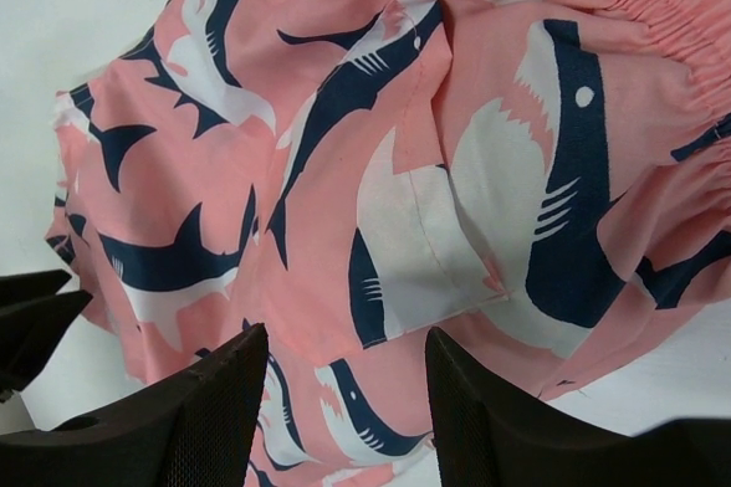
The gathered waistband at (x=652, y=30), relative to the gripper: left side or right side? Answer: right
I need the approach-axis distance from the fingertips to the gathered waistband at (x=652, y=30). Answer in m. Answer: around 0.021 meters
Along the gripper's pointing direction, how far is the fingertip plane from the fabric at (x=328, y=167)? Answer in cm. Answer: around 5.9 centimeters
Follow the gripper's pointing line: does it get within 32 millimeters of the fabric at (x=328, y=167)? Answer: yes
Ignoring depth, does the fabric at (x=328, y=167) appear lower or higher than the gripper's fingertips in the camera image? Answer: higher
